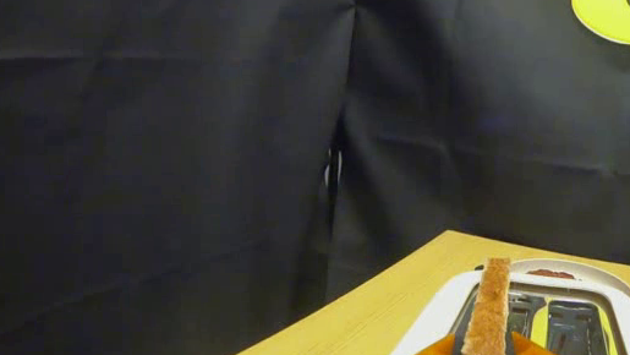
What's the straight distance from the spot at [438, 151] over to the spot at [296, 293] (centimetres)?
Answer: 52.7 cm
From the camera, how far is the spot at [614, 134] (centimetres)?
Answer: 57.6 cm
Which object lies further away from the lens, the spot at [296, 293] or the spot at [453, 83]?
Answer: the spot at [296, 293]
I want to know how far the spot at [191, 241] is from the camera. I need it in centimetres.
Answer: 74.6 cm
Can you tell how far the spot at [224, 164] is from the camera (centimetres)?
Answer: 77.3 cm
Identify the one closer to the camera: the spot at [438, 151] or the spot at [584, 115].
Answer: the spot at [584, 115]
